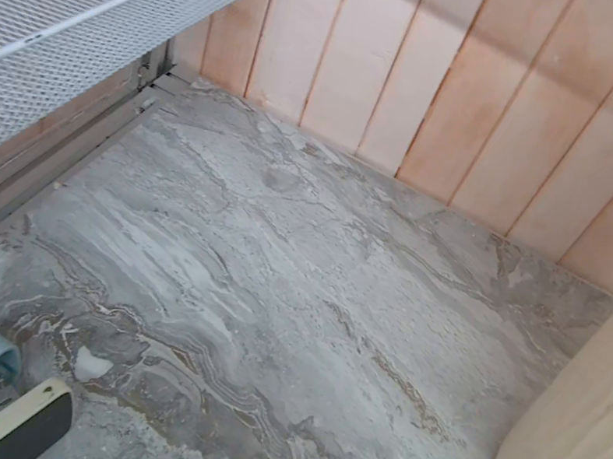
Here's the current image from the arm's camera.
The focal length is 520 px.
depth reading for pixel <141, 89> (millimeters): 520
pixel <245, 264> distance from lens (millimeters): 403
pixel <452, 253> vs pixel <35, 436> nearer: pixel <35, 436>
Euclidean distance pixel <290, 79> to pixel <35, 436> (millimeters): 388
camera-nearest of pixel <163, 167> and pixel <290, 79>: pixel <163, 167>
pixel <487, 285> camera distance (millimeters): 471
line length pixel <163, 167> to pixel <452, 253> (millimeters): 267
